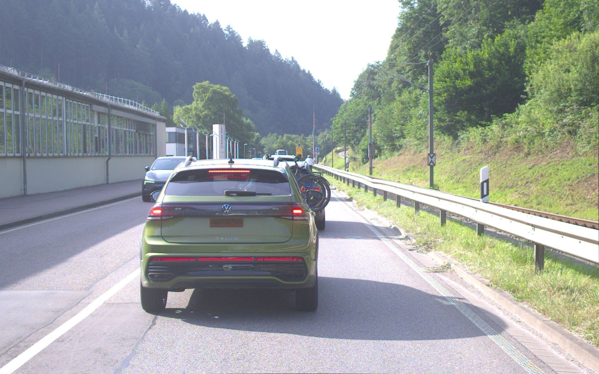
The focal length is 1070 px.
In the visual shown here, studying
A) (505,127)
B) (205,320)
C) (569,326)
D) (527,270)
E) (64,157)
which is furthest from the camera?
(505,127)

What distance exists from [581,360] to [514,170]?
52207 millimetres

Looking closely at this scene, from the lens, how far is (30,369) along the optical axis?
25.1 feet

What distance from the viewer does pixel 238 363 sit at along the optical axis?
310 inches

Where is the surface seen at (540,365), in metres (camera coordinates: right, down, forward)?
(1.80, 1.35, 7.95)

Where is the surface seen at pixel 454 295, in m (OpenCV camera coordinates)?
(1.76, 1.25, 11.97)

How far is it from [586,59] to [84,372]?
169 feet

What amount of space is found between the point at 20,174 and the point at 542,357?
29.6 m

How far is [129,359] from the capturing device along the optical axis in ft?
28.0

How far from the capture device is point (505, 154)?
237 feet

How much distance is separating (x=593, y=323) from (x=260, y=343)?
281 cm

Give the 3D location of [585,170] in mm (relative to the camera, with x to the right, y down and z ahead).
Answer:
(12044, -553, 44691)

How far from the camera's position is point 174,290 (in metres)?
9.31

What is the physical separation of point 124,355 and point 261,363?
1.08 m

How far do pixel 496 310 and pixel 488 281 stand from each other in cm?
192

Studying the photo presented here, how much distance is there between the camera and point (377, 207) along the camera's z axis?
1218 inches

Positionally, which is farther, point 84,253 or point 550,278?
point 84,253

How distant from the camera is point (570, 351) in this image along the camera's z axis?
855cm

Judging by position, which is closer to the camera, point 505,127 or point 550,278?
point 550,278

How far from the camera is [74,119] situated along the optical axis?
1741 inches

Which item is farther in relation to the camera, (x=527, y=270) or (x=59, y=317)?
(x=527, y=270)

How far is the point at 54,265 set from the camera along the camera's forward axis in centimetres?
1478

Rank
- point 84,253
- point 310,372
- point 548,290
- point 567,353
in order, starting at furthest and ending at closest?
1. point 84,253
2. point 548,290
3. point 567,353
4. point 310,372
